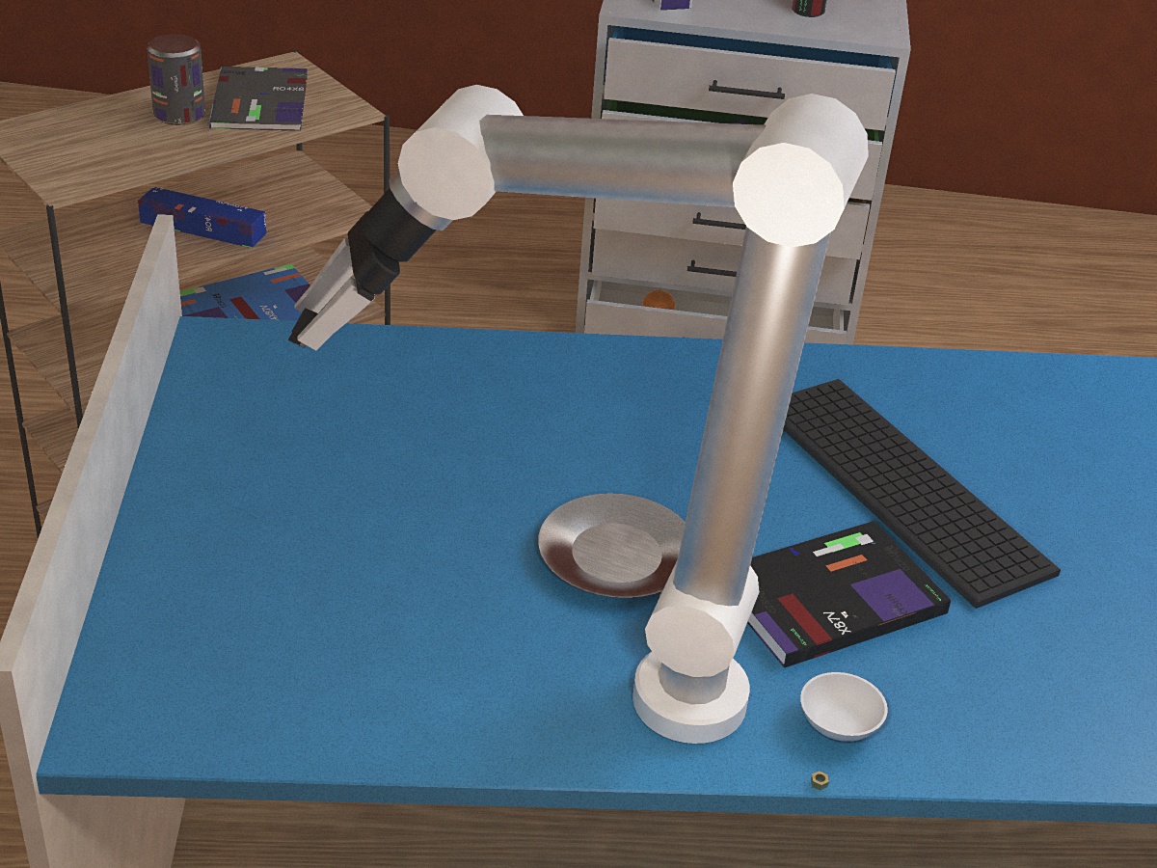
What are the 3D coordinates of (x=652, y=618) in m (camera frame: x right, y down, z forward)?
(0.073, 0.183, 1.652)

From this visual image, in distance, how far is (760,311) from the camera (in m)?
1.431

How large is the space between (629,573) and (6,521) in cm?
150.9

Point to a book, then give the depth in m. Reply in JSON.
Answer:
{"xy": [839, 593], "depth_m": 1.896}

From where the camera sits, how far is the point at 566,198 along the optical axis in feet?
13.344

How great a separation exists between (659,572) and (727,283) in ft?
5.277

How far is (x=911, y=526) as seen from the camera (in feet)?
6.591

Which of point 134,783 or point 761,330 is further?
point 134,783

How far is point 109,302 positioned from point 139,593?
61.0 cm

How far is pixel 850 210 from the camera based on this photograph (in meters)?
3.256

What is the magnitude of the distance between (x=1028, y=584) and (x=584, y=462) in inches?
21.96

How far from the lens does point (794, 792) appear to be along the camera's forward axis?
5.516 feet

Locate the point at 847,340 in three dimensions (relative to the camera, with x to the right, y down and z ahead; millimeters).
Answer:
(566, -196, 3509)

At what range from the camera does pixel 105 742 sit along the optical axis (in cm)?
167.6

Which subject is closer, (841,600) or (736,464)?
(736,464)

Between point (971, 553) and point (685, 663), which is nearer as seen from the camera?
point (685, 663)

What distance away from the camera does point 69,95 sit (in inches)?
170.69

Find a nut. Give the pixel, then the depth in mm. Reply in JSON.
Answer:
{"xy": [820, 777], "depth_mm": 1695}

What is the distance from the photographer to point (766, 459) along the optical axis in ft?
5.035
